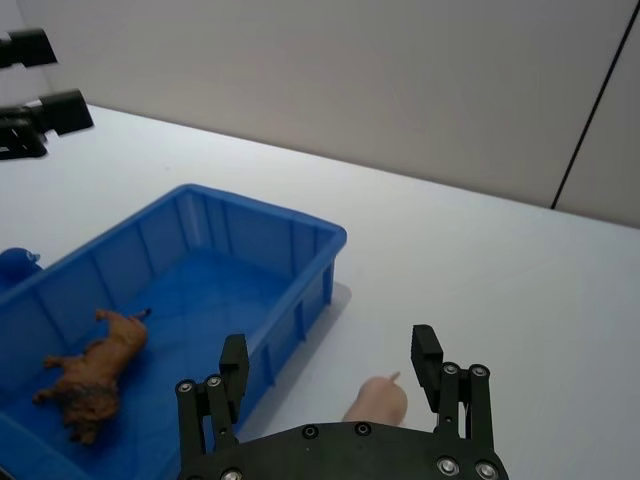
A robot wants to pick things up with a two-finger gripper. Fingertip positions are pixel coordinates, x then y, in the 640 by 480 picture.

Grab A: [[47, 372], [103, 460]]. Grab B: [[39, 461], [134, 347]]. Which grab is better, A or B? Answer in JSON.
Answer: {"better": "A", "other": "finger_hits_object"}

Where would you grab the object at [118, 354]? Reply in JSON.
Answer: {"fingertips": [[50, 373], [141, 424]]}

